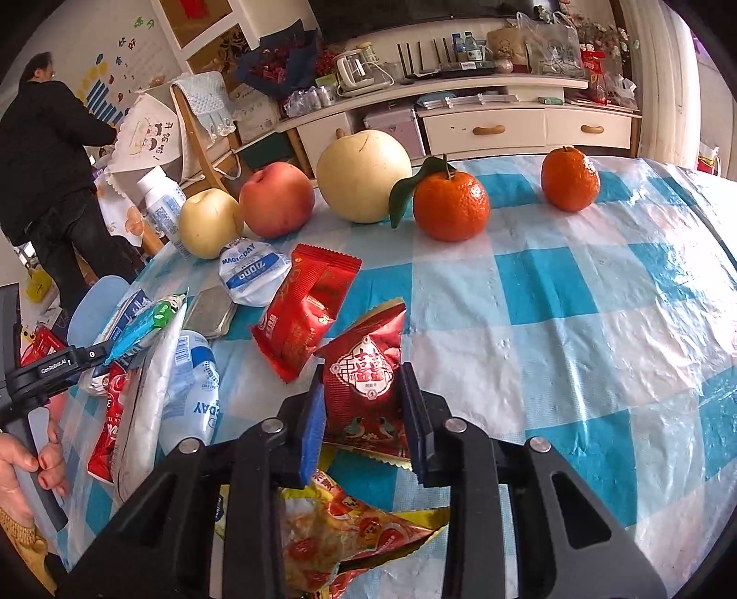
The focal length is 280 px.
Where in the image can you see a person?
(51, 151)

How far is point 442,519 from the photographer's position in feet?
0.243

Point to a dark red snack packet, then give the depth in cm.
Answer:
[369,373], 10.9 cm

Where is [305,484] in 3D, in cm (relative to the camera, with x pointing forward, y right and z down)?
(6.1, -1.5, 4.8)

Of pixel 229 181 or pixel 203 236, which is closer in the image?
pixel 203 236

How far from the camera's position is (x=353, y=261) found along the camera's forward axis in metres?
0.160

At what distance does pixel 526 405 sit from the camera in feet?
0.344

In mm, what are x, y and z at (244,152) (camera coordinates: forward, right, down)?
(1253, -631, -785)

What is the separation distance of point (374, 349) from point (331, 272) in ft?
0.207

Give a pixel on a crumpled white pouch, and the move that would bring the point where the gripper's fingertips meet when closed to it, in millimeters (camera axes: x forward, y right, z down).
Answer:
(251, 273), offset (74, -87, -57)

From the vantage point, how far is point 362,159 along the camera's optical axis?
0.191 metres

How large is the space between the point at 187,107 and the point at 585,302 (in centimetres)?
137.4

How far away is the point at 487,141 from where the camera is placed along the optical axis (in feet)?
3.209

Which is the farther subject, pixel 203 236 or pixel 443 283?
pixel 203 236

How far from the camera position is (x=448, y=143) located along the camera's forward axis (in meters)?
1.022

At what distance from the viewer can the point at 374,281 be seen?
18.8 centimetres

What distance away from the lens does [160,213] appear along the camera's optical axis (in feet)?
0.912

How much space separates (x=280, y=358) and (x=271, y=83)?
4.359 feet

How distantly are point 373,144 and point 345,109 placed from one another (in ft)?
3.475

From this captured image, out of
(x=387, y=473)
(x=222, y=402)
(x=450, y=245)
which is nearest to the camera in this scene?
(x=387, y=473)

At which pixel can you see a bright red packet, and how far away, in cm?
(309, 308), 15.8 cm
